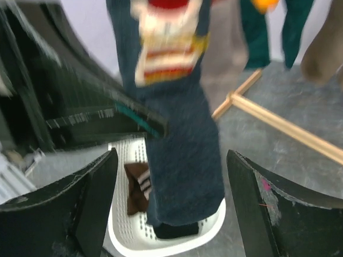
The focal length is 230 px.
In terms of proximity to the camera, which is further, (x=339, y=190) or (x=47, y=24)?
(x=339, y=190)

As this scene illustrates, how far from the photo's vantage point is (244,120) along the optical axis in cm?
62.3

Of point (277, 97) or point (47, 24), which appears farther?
point (277, 97)

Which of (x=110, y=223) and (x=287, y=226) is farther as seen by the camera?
(x=110, y=223)

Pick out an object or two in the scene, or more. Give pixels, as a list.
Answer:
- sock [182, 159]

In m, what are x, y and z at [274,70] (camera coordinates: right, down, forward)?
(0.315, -0.177, 0.692)

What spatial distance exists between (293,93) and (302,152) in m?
0.184

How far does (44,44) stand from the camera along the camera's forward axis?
0.131m

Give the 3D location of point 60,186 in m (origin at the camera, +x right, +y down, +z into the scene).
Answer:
(-0.043, 0.023, 0.090)

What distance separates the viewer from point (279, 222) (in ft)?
0.251

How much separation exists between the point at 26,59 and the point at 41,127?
44 millimetres

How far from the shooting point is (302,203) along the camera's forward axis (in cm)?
6.6

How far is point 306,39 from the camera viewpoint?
25.47 inches

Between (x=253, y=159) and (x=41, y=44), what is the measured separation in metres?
0.522

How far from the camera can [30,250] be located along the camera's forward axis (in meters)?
0.063

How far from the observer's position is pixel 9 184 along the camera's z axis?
715 millimetres

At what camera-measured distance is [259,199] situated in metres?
0.095
